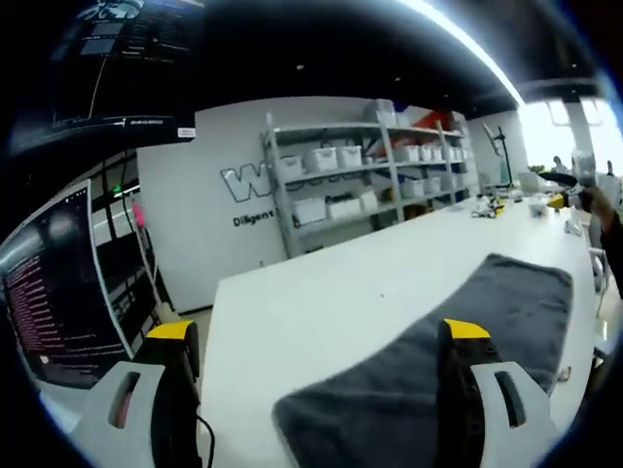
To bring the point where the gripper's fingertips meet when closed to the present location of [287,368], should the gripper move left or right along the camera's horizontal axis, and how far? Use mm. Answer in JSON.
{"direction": "left", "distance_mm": 51}

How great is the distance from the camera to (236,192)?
2.407 m

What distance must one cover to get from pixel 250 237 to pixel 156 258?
1.273 metres

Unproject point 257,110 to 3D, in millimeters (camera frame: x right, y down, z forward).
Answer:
(-796, -1676, 2415)

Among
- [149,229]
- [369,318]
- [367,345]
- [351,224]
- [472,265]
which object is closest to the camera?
[367,345]

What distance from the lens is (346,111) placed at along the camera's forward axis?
292.4 centimetres

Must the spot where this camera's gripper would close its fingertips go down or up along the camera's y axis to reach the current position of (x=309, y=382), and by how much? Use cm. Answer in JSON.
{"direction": "down", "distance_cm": 20.7}

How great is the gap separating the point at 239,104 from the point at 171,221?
1771 millimetres

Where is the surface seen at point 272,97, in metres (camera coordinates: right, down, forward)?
(-0.619, -1.925, 2.466)

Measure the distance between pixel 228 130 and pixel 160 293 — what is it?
222.4 centimetres

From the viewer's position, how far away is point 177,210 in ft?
6.822

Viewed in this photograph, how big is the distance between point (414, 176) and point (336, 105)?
1975 mm

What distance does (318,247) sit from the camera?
2.834m

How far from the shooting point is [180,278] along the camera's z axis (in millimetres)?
2114

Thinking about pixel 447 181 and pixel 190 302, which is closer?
pixel 190 302

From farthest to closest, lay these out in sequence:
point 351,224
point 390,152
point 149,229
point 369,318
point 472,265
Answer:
point 351,224
point 390,152
point 149,229
point 472,265
point 369,318

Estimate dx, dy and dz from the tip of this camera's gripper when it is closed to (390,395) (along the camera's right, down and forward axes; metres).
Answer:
(0.114, 0.188, 0.096)

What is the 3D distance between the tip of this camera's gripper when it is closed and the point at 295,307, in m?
0.474

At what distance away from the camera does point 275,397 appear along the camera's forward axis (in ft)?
0.861

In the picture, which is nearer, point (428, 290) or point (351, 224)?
point (428, 290)

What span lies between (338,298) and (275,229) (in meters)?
2.164

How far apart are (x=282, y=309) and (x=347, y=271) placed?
287 mm

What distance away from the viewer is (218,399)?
0.253m

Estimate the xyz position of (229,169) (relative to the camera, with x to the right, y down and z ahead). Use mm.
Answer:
(-1077, -795, 2348)

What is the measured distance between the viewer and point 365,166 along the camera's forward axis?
233.5 centimetres

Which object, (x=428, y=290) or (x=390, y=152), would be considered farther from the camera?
(x=390, y=152)

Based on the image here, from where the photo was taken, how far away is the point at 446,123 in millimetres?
3817
